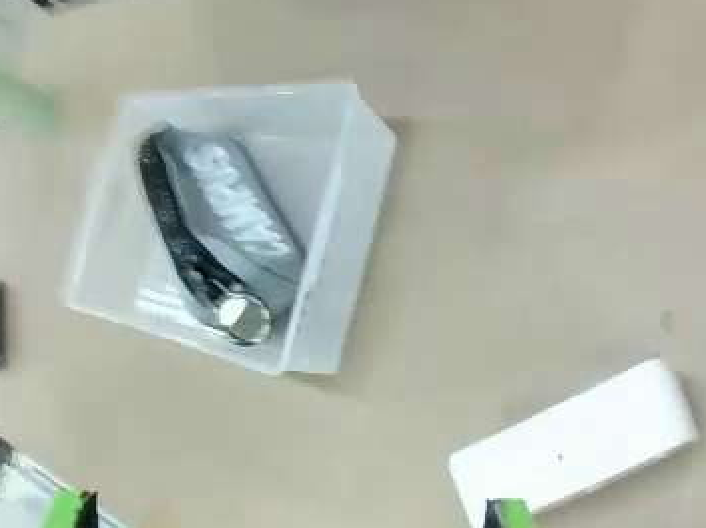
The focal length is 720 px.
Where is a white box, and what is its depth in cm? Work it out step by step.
Position in the image: (306, 160)
Edges: (195, 348), (265, 86)
Span in the image = √((265 - 195)² + (348 - 86)²) = 271 px
Real span ≈ 21.0 cm
Depth = focal length · real span / span in the image = 720 · 21.0 / 271 = 55.8 cm
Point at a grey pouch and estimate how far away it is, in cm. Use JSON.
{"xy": [212, 166], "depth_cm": 65.4}
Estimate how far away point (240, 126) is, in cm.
64.7
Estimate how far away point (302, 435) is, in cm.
54.4
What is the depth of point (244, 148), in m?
0.66
